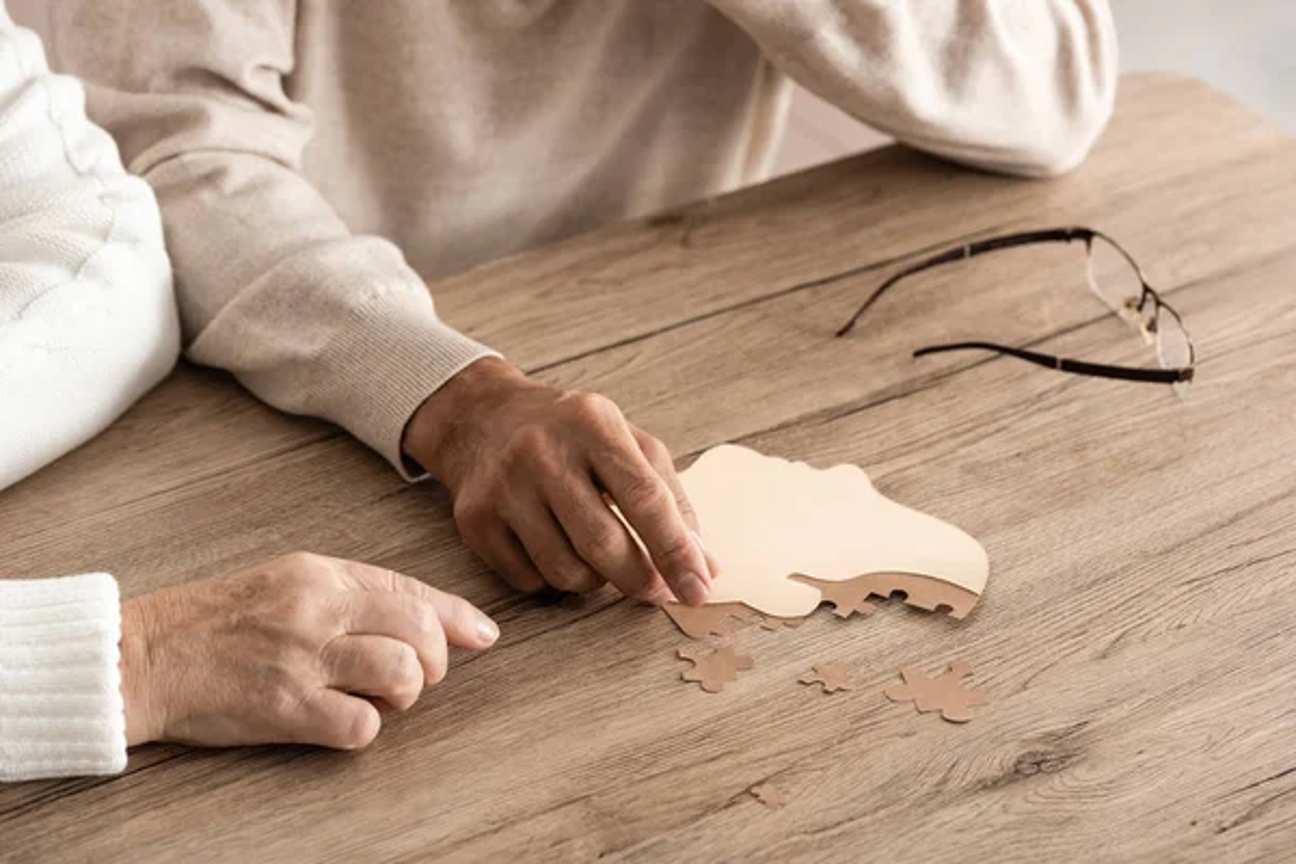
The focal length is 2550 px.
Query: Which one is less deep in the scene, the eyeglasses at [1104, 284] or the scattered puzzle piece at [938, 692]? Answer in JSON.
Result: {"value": "scattered puzzle piece"}
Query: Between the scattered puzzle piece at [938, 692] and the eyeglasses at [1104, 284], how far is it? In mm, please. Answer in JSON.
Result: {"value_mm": 327}
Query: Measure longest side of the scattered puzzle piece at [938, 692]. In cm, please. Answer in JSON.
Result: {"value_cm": 4}
